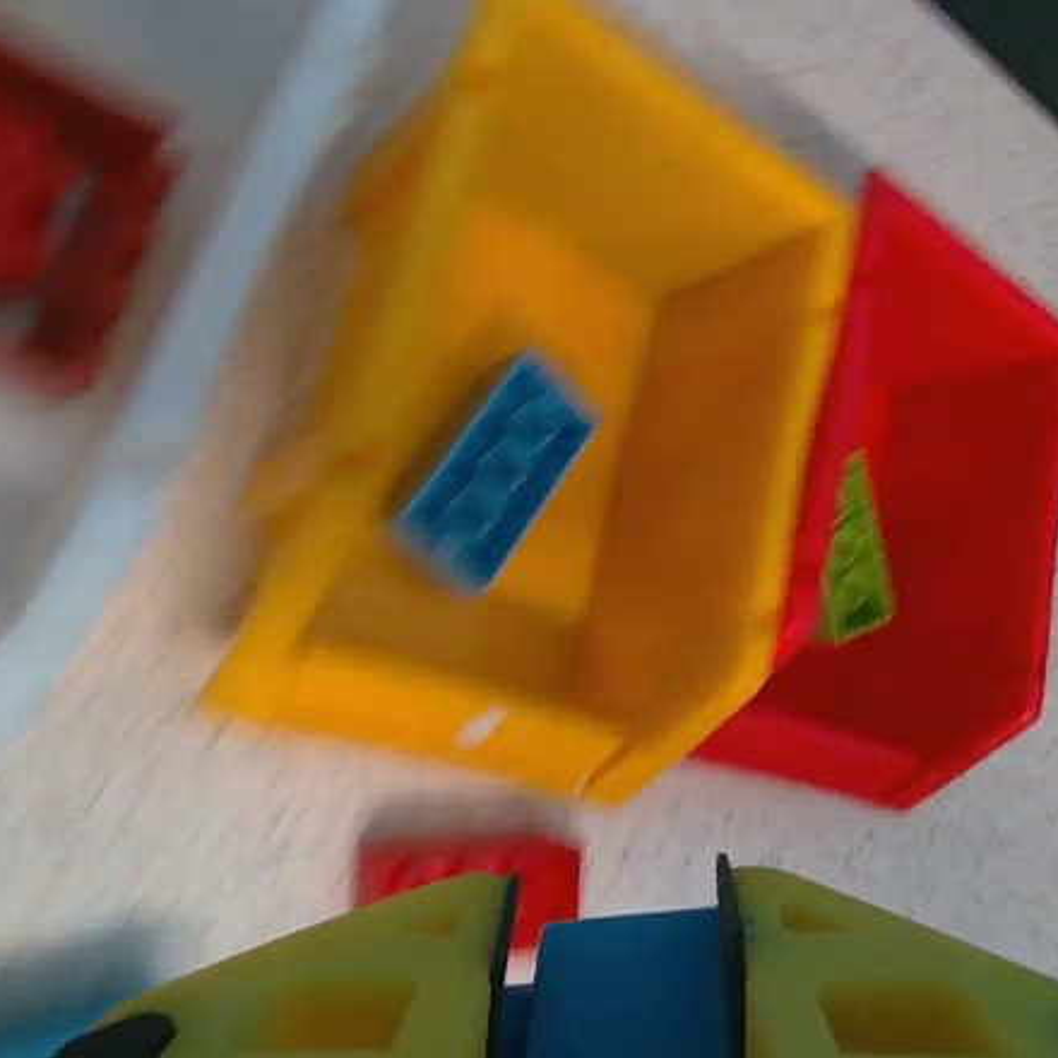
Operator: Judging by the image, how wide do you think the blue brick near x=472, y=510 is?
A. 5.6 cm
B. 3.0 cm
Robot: B
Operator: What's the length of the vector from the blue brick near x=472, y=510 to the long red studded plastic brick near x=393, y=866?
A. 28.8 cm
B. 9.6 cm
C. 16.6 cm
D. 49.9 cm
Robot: B
